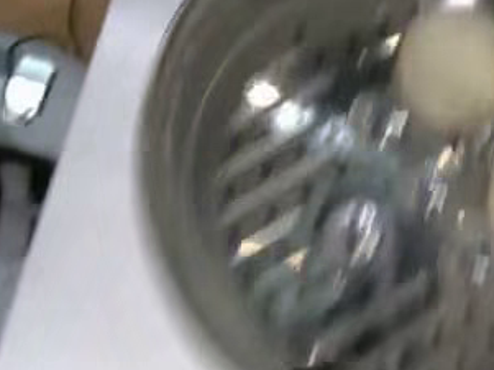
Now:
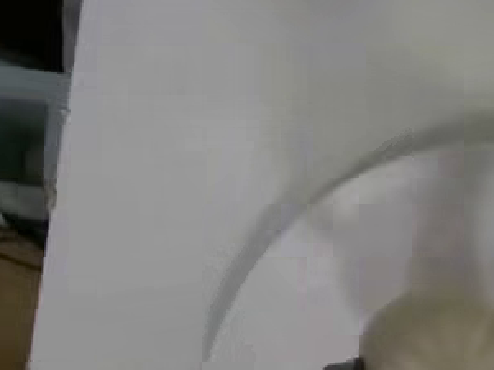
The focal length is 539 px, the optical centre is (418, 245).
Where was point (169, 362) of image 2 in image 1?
out of view
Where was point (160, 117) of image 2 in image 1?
out of view
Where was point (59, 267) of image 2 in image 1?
out of view
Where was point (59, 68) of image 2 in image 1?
out of view
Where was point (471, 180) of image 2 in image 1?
out of view
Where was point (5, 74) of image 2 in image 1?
out of view
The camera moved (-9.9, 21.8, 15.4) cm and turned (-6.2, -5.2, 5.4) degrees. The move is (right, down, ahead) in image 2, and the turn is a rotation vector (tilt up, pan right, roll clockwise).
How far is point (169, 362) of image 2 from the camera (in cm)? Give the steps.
In image 1: out of view, so can't triangulate
Depth by eye ≈ 29.6 cm
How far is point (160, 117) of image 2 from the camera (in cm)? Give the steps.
In image 1: out of view, so can't triangulate
Depth by eye ≈ 29.8 cm
